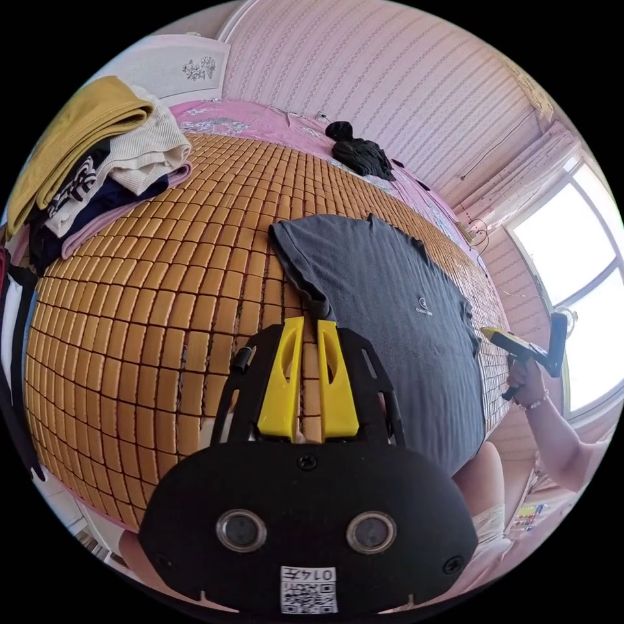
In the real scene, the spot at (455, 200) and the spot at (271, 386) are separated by 248cm, point to point.
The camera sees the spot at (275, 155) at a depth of 37cm.
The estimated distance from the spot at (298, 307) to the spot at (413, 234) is 48cm.
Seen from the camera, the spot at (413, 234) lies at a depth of 48cm.
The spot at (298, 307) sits 22cm from the camera.
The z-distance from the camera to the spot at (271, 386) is 7cm.
